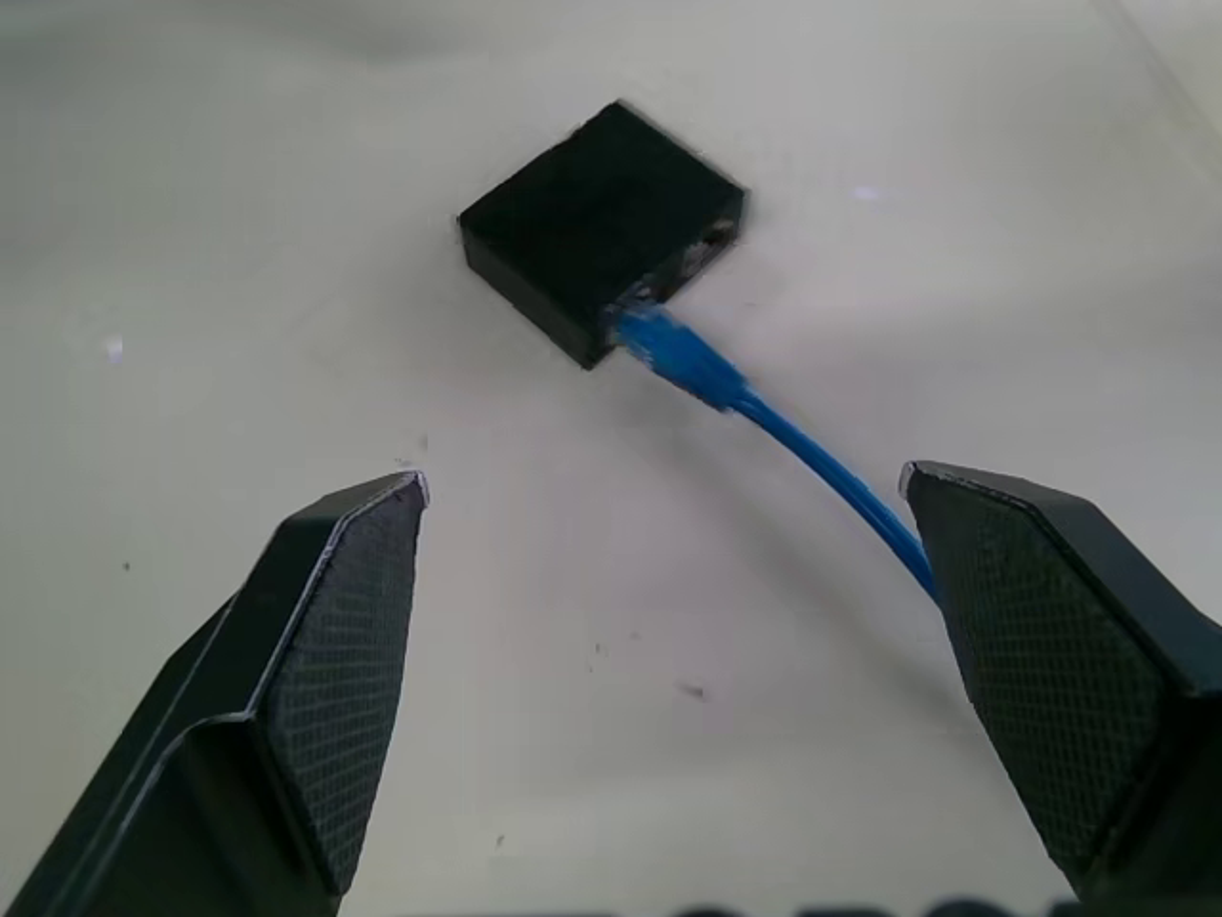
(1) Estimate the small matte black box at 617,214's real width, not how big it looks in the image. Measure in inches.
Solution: 2.2 in
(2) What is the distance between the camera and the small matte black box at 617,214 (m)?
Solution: 0.177 m
